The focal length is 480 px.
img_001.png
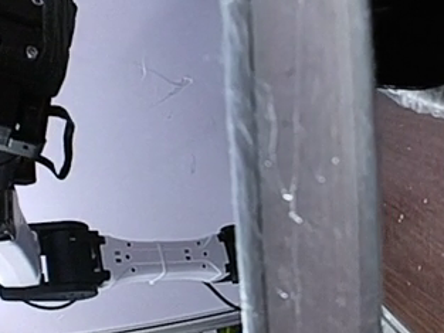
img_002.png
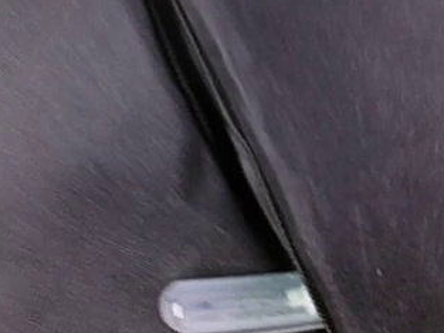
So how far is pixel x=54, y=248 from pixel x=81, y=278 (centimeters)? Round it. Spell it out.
One centimetre
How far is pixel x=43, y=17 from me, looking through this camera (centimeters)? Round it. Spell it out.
Ten centimetres
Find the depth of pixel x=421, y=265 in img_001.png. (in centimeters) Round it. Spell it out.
Forty centimetres
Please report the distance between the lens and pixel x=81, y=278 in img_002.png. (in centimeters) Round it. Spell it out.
Eleven centimetres
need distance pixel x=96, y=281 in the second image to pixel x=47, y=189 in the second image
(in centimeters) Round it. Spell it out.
Two centimetres
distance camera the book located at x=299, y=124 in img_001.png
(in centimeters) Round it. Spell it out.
Five centimetres
